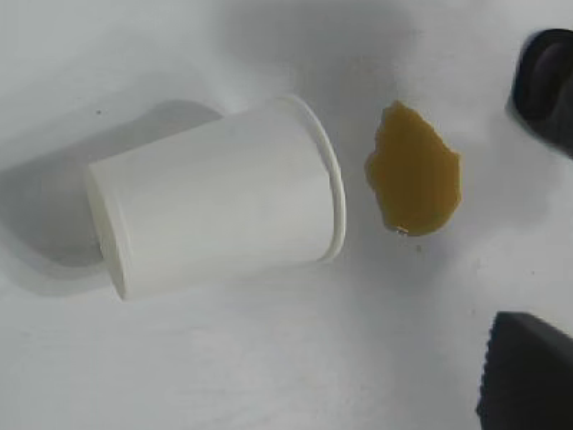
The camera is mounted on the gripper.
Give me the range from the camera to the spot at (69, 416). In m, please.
It's about 0.270m away.
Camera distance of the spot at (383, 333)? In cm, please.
It's roughly 34.4cm from the lens.
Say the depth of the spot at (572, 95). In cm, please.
Approximately 38.5cm.
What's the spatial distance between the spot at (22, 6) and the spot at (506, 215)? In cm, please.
It comes to 25.2cm.
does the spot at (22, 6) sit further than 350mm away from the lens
No.
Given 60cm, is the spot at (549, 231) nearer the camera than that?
Yes.
